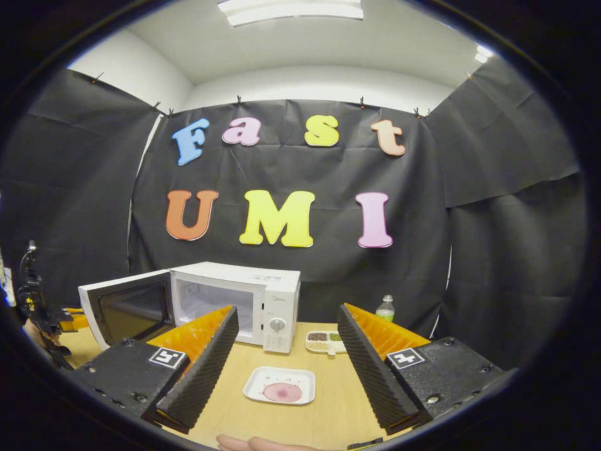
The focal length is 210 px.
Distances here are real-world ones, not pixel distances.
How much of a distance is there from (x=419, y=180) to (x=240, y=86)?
1780mm

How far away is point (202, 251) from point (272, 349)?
700 millimetres

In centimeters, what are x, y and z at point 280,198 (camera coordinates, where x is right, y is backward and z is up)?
(-9.7, -98.6, 15.0)

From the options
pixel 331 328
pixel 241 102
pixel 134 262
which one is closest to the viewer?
pixel 331 328

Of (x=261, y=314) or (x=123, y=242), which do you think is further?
(x=123, y=242)

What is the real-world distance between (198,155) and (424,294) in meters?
1.51

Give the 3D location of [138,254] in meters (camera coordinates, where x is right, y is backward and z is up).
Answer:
(-0.890, -0.836, -0.176)

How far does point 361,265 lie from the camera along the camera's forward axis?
0.90 metres

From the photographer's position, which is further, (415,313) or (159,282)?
(415,313)

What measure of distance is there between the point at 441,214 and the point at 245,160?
3.663ft

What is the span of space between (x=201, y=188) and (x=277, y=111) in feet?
2.37

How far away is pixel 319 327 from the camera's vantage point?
2.351 feet

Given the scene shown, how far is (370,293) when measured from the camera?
870mm

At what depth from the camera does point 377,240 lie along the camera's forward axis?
2.983 ft

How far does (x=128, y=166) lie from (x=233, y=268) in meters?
0.94

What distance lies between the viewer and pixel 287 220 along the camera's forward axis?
96.0 centimetres

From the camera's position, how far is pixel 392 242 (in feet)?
2.96

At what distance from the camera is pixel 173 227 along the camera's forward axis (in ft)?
3.00

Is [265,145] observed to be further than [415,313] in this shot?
Yes

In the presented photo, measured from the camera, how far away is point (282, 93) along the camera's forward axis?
4.241 ft

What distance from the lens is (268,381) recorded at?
0.32 m

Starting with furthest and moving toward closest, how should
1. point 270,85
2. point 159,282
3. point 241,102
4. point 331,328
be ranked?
point 270,85 → point 241,102 → point 331,328 → point 159,282

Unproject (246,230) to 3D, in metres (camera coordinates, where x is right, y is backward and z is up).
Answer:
(-0.262, -0.963, -0.029)
